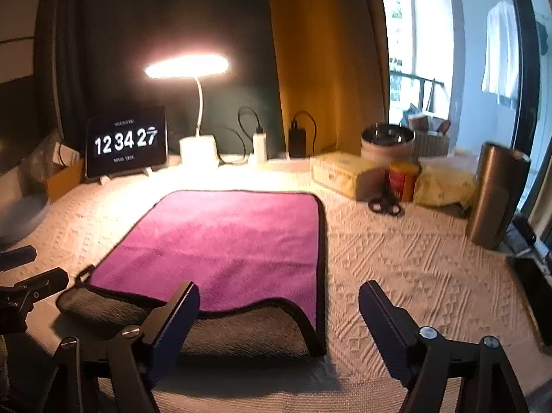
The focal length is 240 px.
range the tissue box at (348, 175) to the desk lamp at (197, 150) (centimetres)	36.1
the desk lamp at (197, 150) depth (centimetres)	55.1
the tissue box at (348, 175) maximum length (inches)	6.1
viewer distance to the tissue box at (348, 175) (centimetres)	40.5
